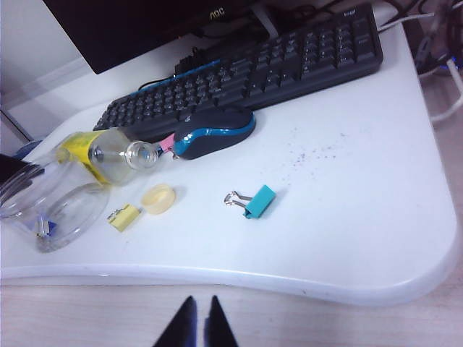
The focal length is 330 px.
The black keyboard at (320,56), compared to the blue mouse, appears on the right side in the image.
To line the teal clip up with the gripper, the robot's other arm would have to move it in this image to the left.
Toward the blue mouse, the teal clip must move in the image in this vertical direction: up.
toward the black keyboard at (320,56), the camera-relative depth direction for the teal clip: farther
Considering only the image's vertical axis, the way the black keyboard at (320,56) lies from the blue mouse is up.
